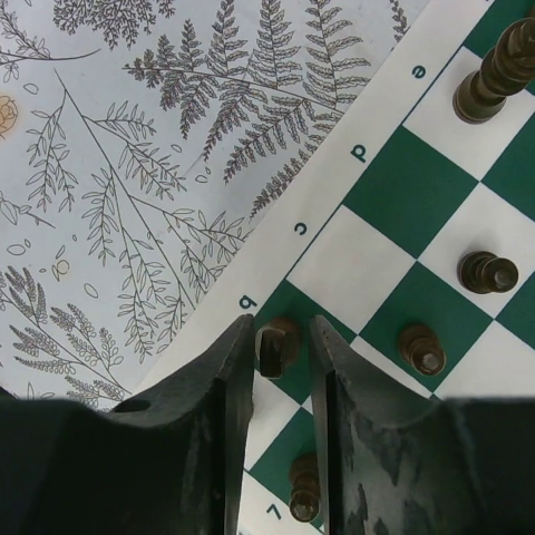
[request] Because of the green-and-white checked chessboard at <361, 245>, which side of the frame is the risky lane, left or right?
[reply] right
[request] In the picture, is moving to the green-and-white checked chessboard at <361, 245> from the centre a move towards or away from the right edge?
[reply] towards
